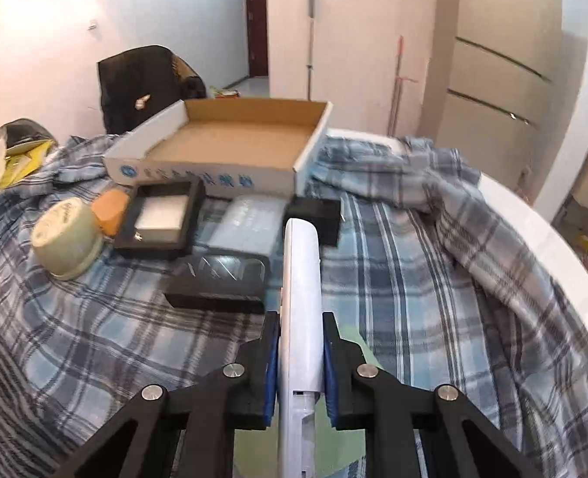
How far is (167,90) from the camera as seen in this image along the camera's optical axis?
115.1 cm

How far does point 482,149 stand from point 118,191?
1.332 metres

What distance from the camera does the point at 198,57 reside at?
2416 mm

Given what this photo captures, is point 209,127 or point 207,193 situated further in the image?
point 209,127

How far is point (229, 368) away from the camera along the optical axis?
77mm

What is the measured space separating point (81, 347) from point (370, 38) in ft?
5.389

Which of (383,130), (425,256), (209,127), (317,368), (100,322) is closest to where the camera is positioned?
(317,368)

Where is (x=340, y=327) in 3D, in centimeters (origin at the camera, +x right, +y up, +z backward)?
(2.9, -5.5, -16.0)

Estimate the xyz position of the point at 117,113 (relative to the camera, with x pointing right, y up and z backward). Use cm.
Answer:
(-98.2, 71.1, -113.6)

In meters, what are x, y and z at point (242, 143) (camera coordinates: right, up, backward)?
(-0.066, 0.121, -0.320)

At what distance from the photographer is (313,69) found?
133.3cm

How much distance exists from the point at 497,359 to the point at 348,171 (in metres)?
0.222

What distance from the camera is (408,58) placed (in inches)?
44.74

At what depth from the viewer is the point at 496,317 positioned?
0.148 m

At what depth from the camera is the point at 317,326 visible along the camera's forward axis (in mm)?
99

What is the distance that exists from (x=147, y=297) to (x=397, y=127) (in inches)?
64.75

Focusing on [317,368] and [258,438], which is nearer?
[317,368]

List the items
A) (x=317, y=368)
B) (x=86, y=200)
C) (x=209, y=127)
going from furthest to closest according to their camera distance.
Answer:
(x=209, y=127)
(x=86, y=200)
(x=317, y=368)

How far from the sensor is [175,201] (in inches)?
8.36

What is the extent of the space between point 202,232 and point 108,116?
150.2 centimetres

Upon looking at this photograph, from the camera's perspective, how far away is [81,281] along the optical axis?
6.88 inches

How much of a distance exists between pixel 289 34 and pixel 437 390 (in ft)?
5.532

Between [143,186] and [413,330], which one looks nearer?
[413,330]
